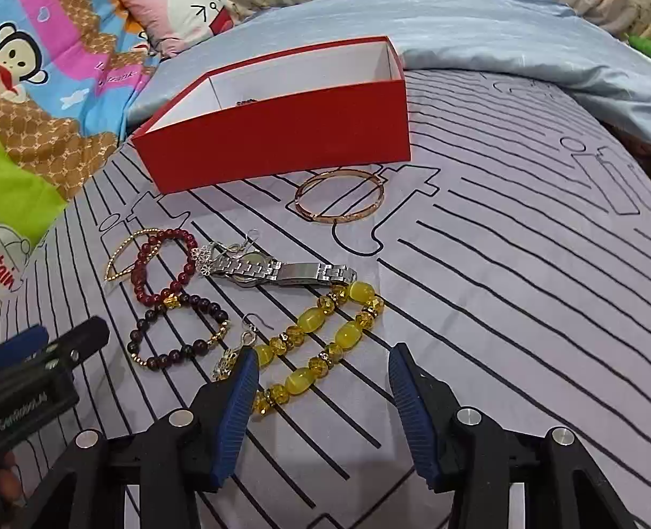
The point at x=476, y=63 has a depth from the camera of 344 mm.
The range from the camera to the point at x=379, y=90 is 195 mm.
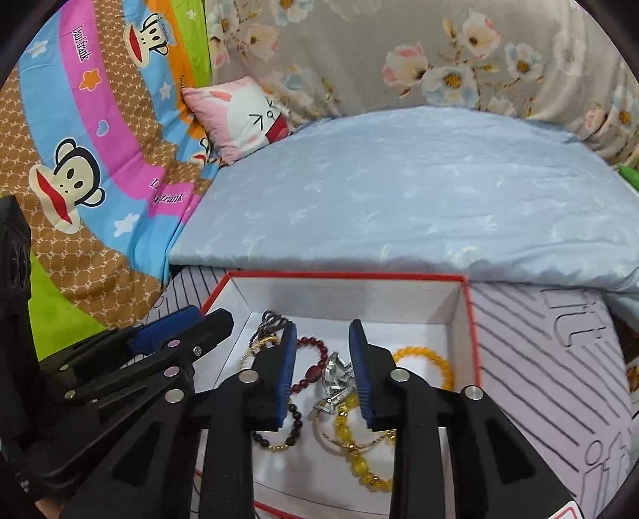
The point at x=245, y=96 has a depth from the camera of 708 mm.
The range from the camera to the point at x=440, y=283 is 181 mm.
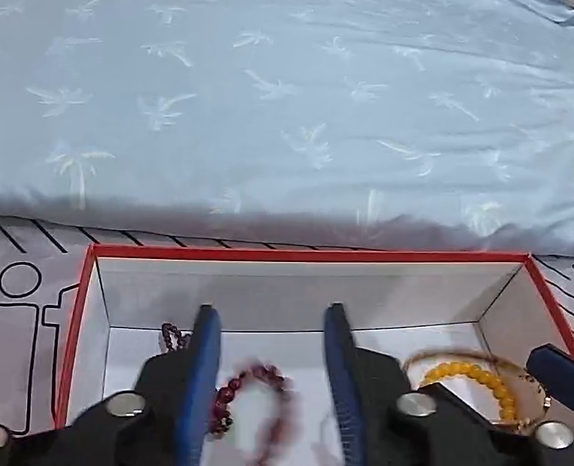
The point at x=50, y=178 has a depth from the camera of 243 mm.
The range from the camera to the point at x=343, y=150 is 316 mm.
